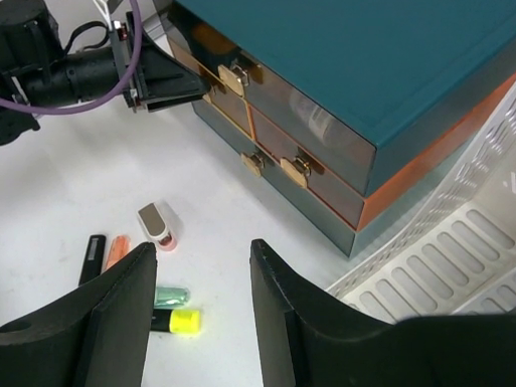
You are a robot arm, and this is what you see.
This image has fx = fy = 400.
Q1. To push the brass drawer knob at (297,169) toward the gripper, which side of it should your hand go on, left or right, as seen from the camera?
A1. right

Q2. If the yellow cap at (185,320) is to end up where the brass drawer knob is now, must it go right or left in the camera view?
A2. right

Q3. If the photo is trimmed a little at a time from the top, which of the yellow cap at (185,320) or the brass drawer knob gets cut off first?
A3. the brass drawer knob

